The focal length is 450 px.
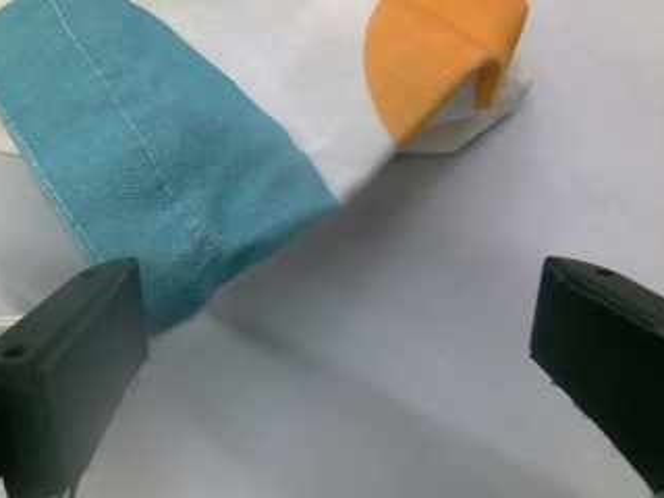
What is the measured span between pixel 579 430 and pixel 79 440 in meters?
0.141

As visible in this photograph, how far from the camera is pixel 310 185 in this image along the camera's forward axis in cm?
11.4

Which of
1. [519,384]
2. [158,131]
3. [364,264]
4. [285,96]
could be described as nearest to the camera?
[158,131]

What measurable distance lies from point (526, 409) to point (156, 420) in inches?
4.57

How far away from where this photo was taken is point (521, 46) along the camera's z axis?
0.886 feet

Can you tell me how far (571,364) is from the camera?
8.8 cm

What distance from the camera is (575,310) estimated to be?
3.36 inches

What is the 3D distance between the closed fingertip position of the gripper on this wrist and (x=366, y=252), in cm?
6.9

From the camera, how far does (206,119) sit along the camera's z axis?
4.19 inches

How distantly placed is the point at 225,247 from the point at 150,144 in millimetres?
29

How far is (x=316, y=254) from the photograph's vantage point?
179 mm

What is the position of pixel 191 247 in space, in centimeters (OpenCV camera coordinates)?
(-3.2, 0.0, 10.0)

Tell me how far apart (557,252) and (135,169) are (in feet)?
0.524

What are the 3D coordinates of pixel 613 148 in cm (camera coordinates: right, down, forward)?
(13.1, -4.7, 22.1)

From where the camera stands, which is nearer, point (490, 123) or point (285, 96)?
point (285, 96)

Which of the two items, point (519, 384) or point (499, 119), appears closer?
point (519, 384)

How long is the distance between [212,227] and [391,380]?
0.268 feet

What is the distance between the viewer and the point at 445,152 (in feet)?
0.693

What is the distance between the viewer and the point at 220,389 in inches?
5.77

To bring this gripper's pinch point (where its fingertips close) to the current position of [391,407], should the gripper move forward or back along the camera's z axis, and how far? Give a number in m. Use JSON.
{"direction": "forward", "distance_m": 0.032}

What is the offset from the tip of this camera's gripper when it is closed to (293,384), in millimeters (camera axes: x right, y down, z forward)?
(-13, 38, 36)

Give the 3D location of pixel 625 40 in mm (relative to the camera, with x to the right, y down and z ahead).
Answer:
(169, -121, 273)

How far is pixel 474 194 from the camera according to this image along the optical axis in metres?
0.202

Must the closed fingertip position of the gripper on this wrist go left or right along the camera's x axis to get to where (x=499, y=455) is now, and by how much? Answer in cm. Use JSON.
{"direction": "right", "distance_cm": 4.9}

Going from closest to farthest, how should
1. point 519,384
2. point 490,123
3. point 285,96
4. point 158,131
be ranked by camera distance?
point 158,131 < point 285,96 < point 519,384 < point 490,123

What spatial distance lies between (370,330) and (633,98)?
0.637ft

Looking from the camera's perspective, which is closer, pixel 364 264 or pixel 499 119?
pixel 364 264
